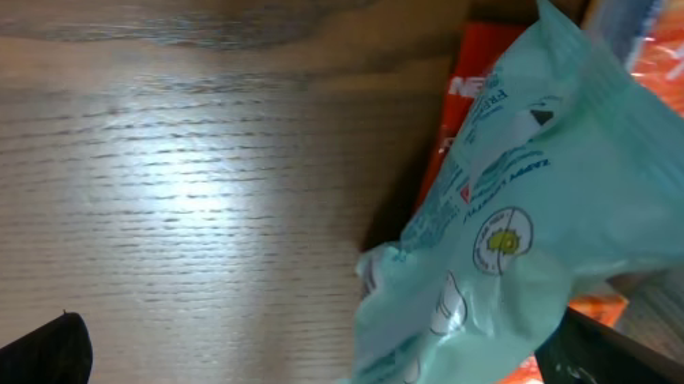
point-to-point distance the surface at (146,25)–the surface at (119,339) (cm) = 14.1
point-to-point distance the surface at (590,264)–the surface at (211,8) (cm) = 11.4
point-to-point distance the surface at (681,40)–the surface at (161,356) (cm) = 22.7
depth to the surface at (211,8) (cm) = 12.5
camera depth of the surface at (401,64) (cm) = 14.2
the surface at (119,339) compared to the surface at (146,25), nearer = surface at (146,25)
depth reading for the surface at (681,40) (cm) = 12.9
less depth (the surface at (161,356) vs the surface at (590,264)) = surface at (590,264)
